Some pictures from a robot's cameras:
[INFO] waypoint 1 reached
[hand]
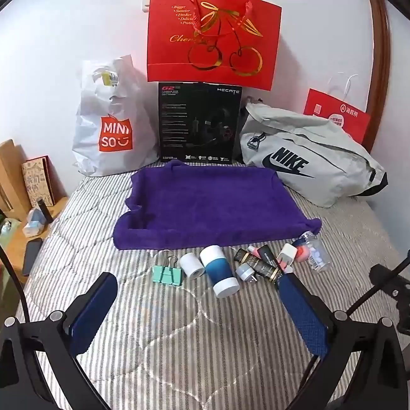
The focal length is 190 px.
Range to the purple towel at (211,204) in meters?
Depth: 0.402 meters.
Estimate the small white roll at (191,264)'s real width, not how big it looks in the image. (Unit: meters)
Roughly 0.029 meters.
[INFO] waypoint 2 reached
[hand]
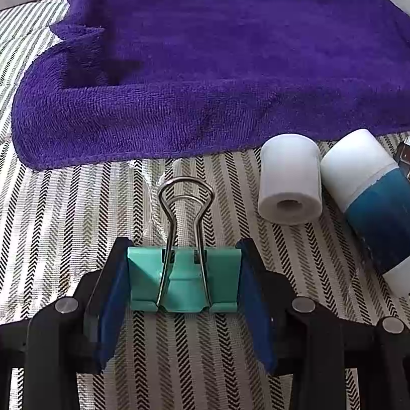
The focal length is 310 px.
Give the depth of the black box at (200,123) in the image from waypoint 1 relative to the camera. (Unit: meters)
Roughly 0.456 meters.
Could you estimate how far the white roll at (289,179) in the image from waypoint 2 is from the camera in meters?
The white roll at (289,179) in the image from waypoint 2 sits about 0.121 meters away.
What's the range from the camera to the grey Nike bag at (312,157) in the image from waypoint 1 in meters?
Its depth is about 0.387 meters.
